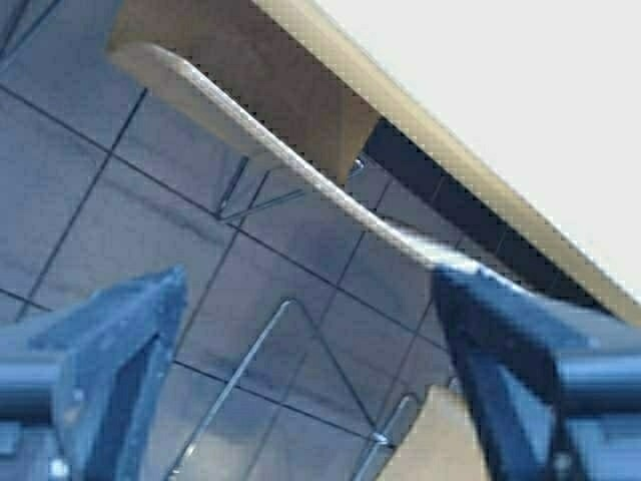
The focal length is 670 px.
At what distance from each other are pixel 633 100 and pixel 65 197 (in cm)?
81.9

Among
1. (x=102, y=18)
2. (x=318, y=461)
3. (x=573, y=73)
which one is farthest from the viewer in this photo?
(x=318, y=461)

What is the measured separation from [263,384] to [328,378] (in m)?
0.15

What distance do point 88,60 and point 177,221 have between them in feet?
0.98

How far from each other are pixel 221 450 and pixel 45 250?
1.699ft

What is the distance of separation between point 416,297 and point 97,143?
76.3cm

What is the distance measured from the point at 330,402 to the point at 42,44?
34.30 inches

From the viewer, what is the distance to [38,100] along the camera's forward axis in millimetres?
1001

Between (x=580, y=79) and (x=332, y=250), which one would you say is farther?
(x=332, y=250)

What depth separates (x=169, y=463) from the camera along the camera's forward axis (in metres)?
1.23

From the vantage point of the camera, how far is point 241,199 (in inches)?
47.85

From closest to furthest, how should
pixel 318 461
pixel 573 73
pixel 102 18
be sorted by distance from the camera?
pixel 573 73 < pixel 102 18 < pixel 318 461

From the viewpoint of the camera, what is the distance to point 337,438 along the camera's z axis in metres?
1.43

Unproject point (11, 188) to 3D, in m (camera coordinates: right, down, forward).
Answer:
(-0.470, -0.105, 1.005)

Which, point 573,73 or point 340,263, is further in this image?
point 340,263

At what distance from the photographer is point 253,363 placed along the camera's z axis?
4.234 ft

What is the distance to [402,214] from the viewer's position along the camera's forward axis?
1424 mm

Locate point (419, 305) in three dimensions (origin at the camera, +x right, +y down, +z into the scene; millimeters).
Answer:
(223, 107, 1493)

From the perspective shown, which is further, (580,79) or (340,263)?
(340,263)

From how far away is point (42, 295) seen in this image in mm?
1058

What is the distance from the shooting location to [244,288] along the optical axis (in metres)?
1.25

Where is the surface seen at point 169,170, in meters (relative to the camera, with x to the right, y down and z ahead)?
(-0.258, -0.149, 1.132)

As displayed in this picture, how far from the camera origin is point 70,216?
1059 mm
